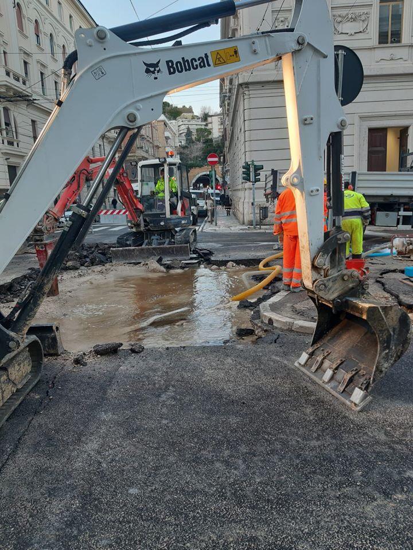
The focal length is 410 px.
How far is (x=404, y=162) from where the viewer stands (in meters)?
18.1

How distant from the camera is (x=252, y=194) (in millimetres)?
20297

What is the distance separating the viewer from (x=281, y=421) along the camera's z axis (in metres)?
3.13

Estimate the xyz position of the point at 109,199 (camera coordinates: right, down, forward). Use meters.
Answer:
(-8.98, -7.02, 37.47)

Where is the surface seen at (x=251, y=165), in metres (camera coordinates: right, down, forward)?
(1.91, -4.64, 17.23)

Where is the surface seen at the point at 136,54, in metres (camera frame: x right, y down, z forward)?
(-0.52, -1.66, 3.05)

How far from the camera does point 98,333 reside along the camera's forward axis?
231 inches

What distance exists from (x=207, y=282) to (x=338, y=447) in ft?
19.9

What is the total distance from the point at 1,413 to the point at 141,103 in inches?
103

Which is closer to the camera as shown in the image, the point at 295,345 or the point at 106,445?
the point at 106,445

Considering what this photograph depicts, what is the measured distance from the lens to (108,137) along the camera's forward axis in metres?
29.9

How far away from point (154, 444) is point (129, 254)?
28.7 ft

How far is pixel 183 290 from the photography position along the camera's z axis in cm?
812

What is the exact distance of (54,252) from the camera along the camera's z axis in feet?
11.2

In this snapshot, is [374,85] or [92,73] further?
[374,85]

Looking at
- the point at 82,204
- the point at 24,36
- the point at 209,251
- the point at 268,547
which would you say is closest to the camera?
the point at 268,547

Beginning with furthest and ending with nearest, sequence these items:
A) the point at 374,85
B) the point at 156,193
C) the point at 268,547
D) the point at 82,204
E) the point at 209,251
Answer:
the point at 374,85 > the point at 156,193 > the point at 209,251 > the point at 82,204 > the point at 268,547

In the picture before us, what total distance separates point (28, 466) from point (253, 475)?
150 cm

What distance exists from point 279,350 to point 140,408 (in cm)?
183

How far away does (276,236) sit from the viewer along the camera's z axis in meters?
14.9

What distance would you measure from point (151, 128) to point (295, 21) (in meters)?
65.7

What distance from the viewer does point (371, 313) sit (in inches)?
122

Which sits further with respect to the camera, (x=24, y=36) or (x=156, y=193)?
(x=24, y=36)
